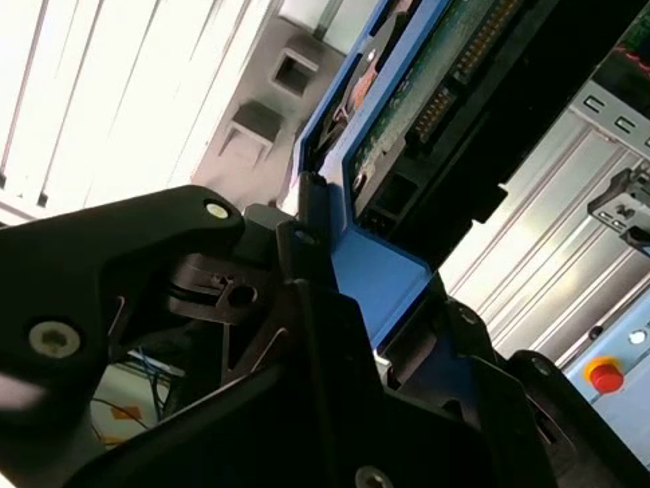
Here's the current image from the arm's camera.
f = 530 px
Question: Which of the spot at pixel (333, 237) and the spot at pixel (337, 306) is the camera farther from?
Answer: The spot at pixel (333, 237)

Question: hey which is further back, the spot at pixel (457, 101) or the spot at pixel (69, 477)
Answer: The spot at pixel (457, 101)

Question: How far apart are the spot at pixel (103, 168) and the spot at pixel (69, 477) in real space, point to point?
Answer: 47 centimeters

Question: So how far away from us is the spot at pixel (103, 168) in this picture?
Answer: 49 centimeters

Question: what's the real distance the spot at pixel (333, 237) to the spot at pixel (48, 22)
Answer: 41 centimeters

